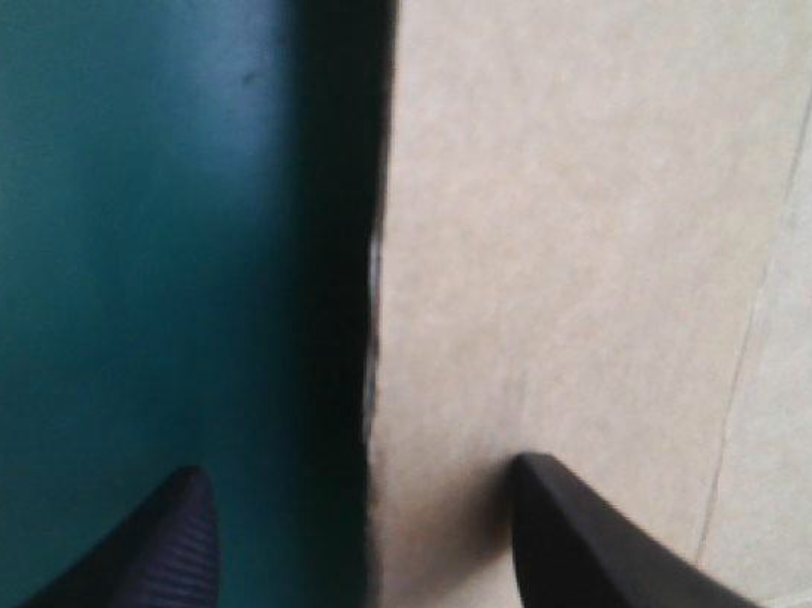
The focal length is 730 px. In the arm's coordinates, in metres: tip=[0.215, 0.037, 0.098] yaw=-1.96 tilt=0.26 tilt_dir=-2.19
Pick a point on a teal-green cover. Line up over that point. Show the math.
Teal-green cover: at (67, 298)
Where the gripper would land: (367, 514)
Error right in the picture ~ -0.042 m
Error up in the picture ~ 0.031 m
Picture right, in the arm's axes = (cos(yaw), sin(yaw)) = (cos(-1.96), sin(-1.96)) = (-0.379, -0.925)
Picture up, in the arm's axes = (-sin(yaw), cos(yaw)) = (0.925, -0.379)
Move = error right * picture right + error up * picture up = -0.042 * (-0.379, -0.925) + 0.031 * (0.925, -0.379) = (0.045, 0.027) m
New position = tip + move = (0.215, 0.037) + (0.045, 0.027) = (0.260, 0.064) m
Length of the move = sqrt(0.045**2 + 0.027**2) = 0.052 m
Lined up to begin with (within 0.02 m)? 0.052 >= 0.02, so no
